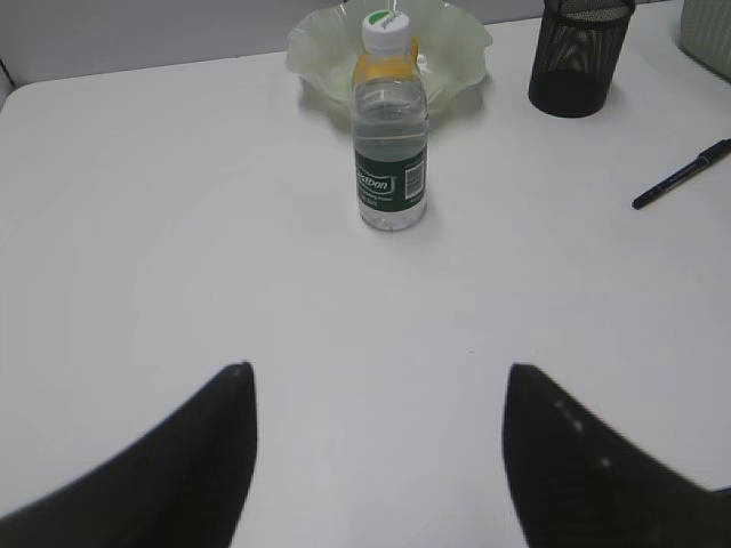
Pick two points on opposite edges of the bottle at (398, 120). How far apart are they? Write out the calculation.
Actual size ≈ 5.5 cm
Edges: (353, 120), (427, 120)
Size in pixels = 427 - 353 = 74 px
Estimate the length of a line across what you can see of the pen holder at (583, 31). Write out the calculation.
Actual size ≈ 7.6 cm
Edges: (536, 47), (616, 62)
Size in pixels = sqrt((616 - 536)^2 + (62 - 47)^2) = 81 px
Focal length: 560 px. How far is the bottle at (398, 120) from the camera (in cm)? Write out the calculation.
Depth = focal length * actual size / size in pixels = 560 * 5.5 / 74 = 41.6 cm
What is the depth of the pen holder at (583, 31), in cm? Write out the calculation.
Depth = focal length * actual size / size in pixels = 560 * 7.6 / 81 = 52.5 cm
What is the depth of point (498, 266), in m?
0.450
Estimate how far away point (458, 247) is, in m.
0.466
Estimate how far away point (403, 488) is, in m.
0.340
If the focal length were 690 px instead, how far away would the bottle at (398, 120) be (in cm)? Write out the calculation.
Depth = focal length * actual size / size in pixels = 690 * 5.5 / 74 = 51.3 cm
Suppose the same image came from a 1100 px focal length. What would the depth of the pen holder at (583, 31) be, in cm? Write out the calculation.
Depth = focal length * actual size / size in pixels = 1100 * 7.6 / 81 = 103.2 cm
